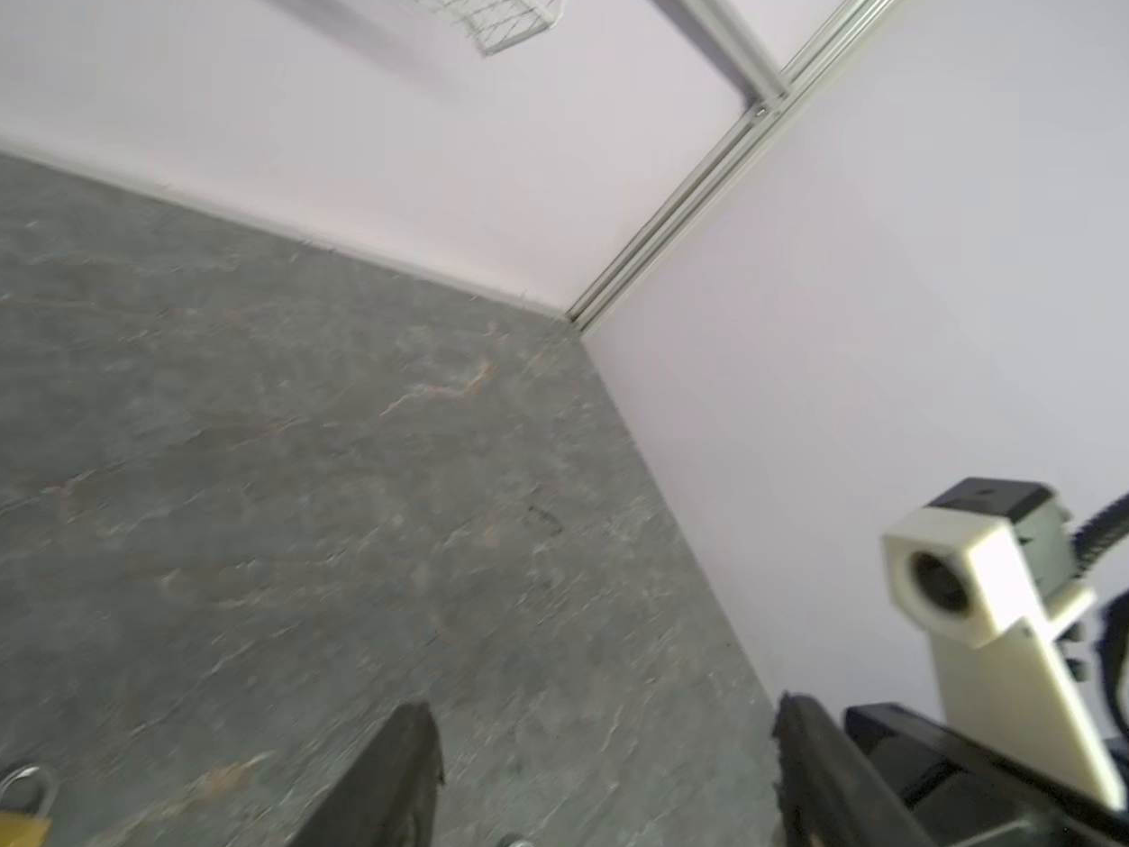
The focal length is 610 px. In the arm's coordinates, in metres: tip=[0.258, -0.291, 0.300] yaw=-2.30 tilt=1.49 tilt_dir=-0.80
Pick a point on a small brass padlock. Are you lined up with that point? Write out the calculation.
Small brass padlock: pixel (1, 842)
Spot straight below the gripper: below the image
Offset right in the image ≈ -0.059 m
Offset up in the image ≈ 0.059 m
Image right, in the arm's axes = (cos(yaw), sin(yaw)) = (cos(-2.30), sin(-2.30)) = (-0.666, -0.746)
Image up, in the arm's axes = (-sin(yaw), cos(yaw)) = (0.746, -0.666)
Move = offset right × image right + offset up × image up = -0.059 × (-0.666, -0.746) + 0.059 × (0.746, -0.666) = (0.083, 0.005) m
New position = tip + move = (0.258, -0.291) + (0.083, 0.005) = (0.341, -0.286) m
Distance to move = √(0.083² + 0.005²) = 0.083 m
Lined up (within 0.02 m)? 0.083 ≥ 0.02, so no
